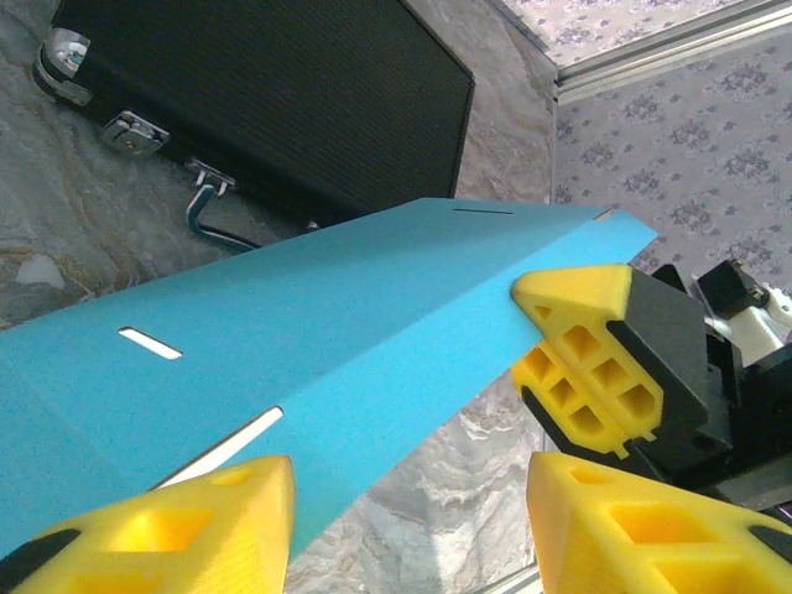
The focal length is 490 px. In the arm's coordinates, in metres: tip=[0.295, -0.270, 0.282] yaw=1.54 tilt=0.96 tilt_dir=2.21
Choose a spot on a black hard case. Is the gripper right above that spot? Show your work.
Black hard case: pixel (328, 104)
Going straight down, the gripper lands at: (350, 465)
Error right in the image ~ 0.132 m (measured in the arm's xy plane; from this camera angle, the point appears left of the landing spot)
Error up in the image ~ 0.189 m
Image right, in the arm's axes = (cos(yaw), sin(yaw)) = (cos(1.54), sin(1.54)) = (0.031, 1.000)
Image up, in the arm's axes = (-sin(yaw), cos(yaw)) = (-1.000, 0.031)
Move = error right * image right + error up * image up = 0.132 * (0.031, 1.000) + 0.189 * (-1.000, 0.031) = (-0.185, 0.138) m
Target = tip + move = (0.295, -0.270) + (-0.185, 0.138) = (0.110, -0.132) m
Length of the move = sqrt((-0.185)**2 + 0.138**2) = 0.231 m
Lined up (within 0.02 m)? 0.231 >= 0.02, so no
